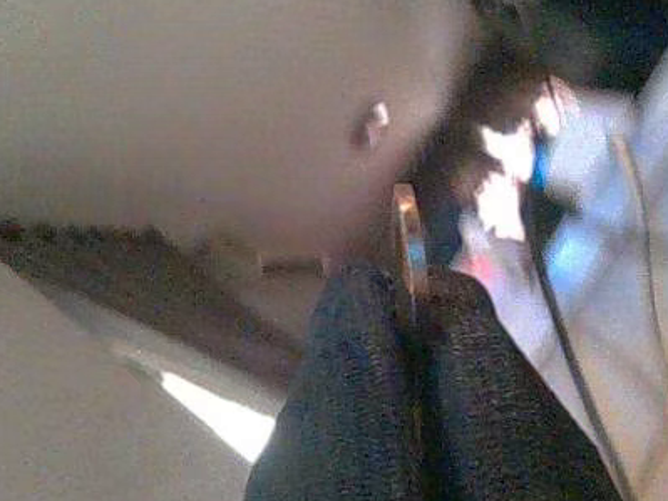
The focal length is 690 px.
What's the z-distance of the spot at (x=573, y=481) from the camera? around 62 millimeters
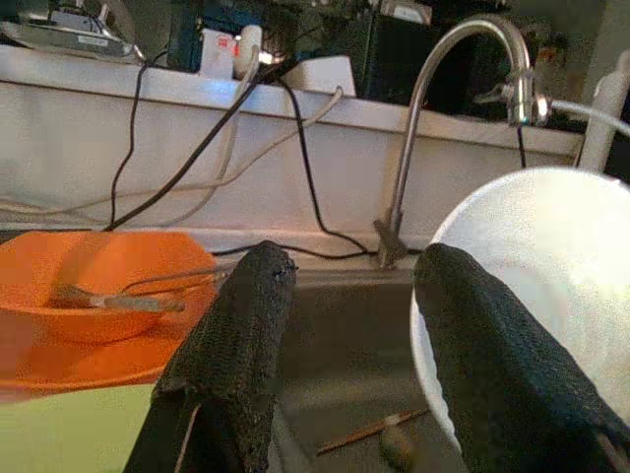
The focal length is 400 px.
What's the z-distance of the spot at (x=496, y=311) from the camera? around 71 millimeters
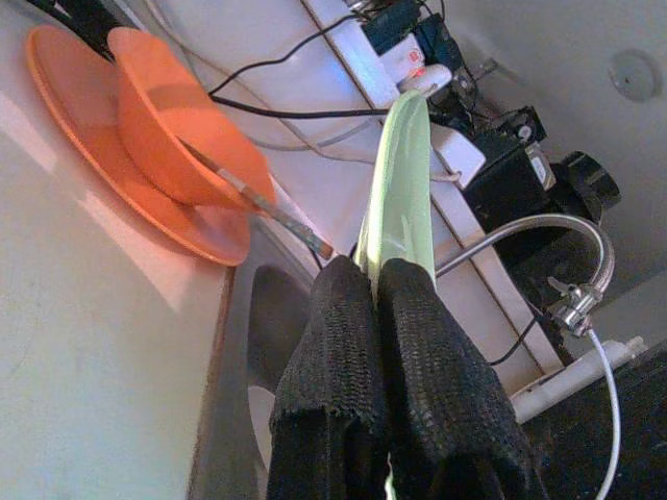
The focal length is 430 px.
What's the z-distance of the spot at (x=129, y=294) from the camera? around 234 millimeters
